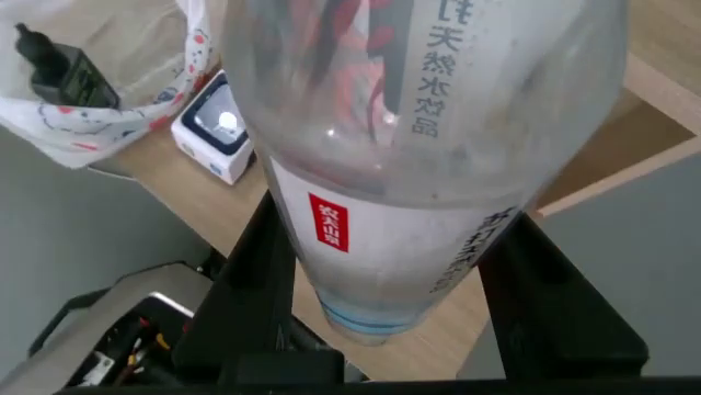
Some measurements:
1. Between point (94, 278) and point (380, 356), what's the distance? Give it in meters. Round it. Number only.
1.01
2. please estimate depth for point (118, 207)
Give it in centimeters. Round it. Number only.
114
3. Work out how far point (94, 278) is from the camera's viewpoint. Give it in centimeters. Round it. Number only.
105
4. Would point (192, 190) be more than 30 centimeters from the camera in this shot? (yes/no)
yes
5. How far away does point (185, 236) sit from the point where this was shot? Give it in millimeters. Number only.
1141
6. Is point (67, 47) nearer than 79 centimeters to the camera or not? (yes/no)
yes
